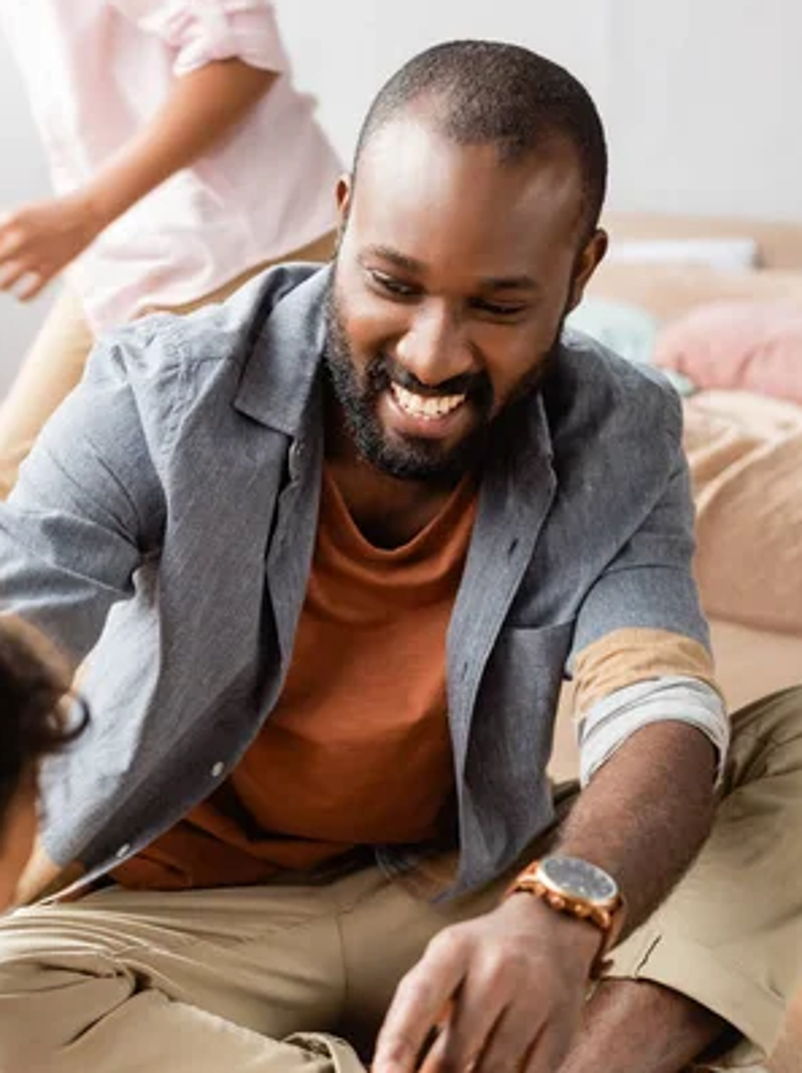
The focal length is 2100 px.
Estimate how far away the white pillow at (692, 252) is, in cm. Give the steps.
Edges: (608, 252), (758, 255)
Actual span ≈ 28.9 cm
Apparent span = √((758 - 608)² + (255 - 252)²) = 150 px
Distance = focal length × actual span / apparent span = 2100 × 28.9 / 150 = 404.6 cm
